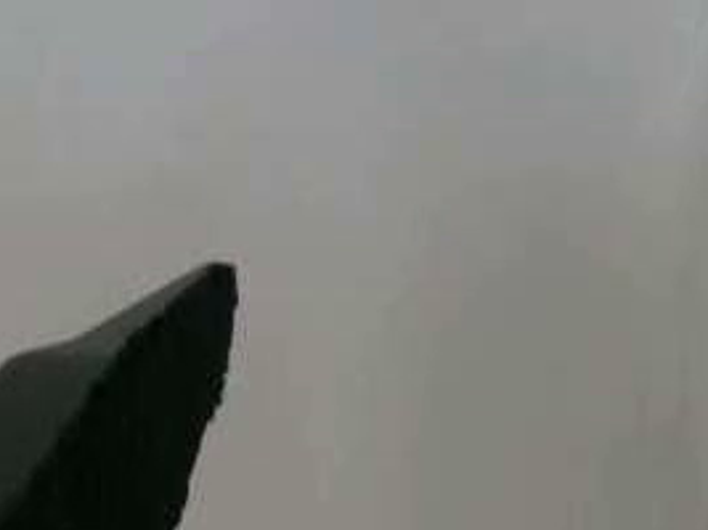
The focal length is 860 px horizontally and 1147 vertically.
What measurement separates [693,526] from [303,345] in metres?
0.239

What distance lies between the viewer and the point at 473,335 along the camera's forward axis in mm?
477

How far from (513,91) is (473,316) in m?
0.096

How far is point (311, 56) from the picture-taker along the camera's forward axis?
1.521 feet

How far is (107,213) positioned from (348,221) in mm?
136

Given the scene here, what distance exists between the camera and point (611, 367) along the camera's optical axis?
46.4cm

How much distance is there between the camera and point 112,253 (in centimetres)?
51.2

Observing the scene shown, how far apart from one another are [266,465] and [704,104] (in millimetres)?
293

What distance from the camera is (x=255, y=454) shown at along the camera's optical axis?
522 mm

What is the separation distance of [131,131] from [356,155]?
12.4 centimetres

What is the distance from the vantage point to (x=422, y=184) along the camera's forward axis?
1.527 feet

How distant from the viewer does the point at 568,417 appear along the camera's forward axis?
0.476 meters

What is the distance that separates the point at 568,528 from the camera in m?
0.490

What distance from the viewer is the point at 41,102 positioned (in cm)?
50.1

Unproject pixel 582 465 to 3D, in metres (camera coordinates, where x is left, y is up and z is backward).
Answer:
(-0.132, -0.086, -0.480)

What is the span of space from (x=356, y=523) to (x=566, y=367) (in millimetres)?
146

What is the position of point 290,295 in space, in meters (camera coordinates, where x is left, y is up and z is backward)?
(0.033, -0.013, -0.495)

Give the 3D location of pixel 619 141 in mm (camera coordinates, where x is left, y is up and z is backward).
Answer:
(-140, 49, -438)
